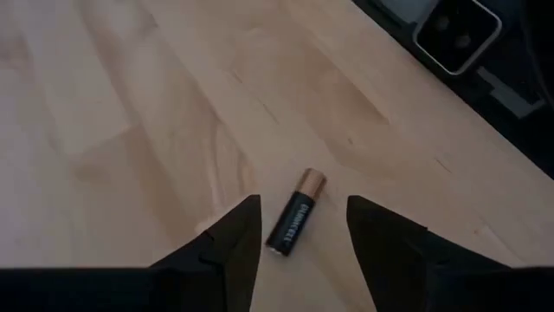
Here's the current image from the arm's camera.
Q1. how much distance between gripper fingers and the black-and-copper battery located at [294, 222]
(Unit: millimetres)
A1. Around 43 mm

